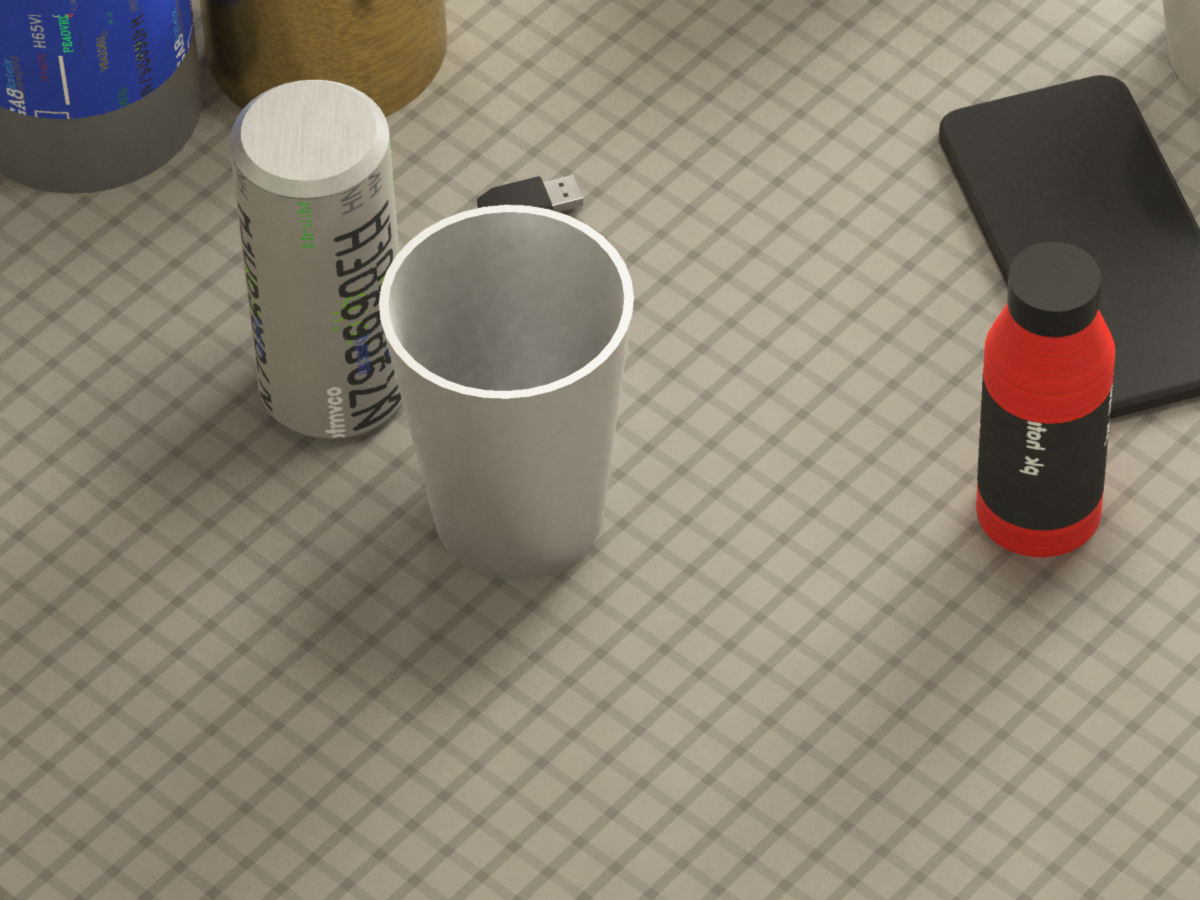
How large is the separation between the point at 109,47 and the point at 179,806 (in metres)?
0.287

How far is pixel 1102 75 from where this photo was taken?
1.867 metres

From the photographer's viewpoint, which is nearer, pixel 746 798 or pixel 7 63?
pixel 746 798

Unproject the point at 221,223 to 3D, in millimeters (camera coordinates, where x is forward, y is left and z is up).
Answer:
(1843, 137, 82)

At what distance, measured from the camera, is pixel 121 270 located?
1.830 meters

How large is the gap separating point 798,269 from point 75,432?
0.264 meters

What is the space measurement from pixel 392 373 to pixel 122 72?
0.504 ft

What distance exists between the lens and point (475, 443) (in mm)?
1668

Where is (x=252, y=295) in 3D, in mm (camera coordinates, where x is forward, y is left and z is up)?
(1735, 118, 53)

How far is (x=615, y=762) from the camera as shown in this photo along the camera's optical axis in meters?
1.689

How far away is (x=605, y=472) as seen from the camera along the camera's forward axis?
1.718m

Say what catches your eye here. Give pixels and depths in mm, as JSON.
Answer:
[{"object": "can", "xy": [317, 254], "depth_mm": 1697}, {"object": "cup", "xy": [511, 334], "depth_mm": 1732}]

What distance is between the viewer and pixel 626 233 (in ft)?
6.021

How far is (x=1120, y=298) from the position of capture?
5.903 ft

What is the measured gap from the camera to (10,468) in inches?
69.83

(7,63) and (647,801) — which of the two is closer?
(647,801)

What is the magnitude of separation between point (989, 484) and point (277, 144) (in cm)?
26.6
